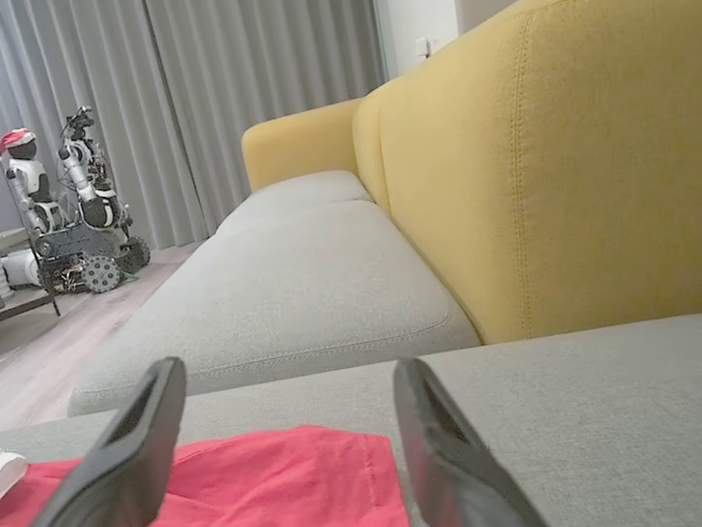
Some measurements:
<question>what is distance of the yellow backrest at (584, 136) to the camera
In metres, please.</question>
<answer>Approx. 0.556 metres.</answer>
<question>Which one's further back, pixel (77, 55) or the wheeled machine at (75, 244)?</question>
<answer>Pixel (77, 55).</answer>
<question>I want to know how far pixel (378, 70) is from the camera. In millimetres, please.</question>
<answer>Approx. 3677 millimetres.</answer>
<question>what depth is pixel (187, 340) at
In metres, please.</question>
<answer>Approx. 0.699 metres.</answer>
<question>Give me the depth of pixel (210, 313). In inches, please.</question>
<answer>Approx. 30.2 inches.</answer>
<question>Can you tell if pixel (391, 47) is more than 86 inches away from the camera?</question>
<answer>Yep.</answer>
